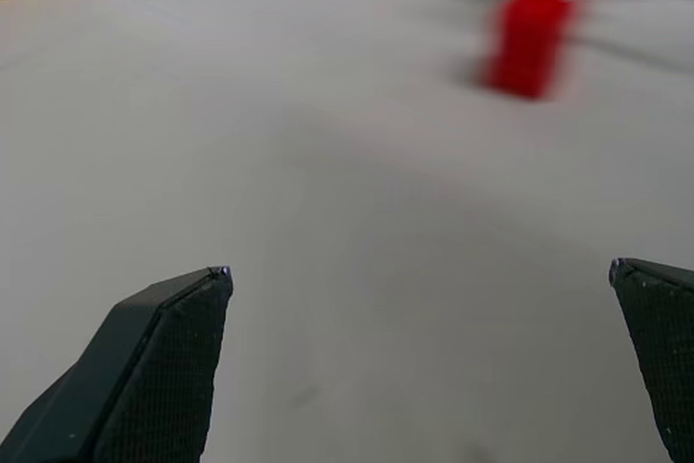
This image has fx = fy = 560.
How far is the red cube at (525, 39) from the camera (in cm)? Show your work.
Real span ~ 3.0 cm
Edge pixels: (495, 32), (562, 49)
Span in pixels = sqrt((562 - 495)**2 + (49 - 32)**2) = 69 px
Depth = focal length * real span / span in pixels = 560 * 3.0 / 69 = 24.3 cm
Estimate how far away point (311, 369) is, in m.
0.152
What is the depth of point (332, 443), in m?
0.138
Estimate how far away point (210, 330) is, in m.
0.092
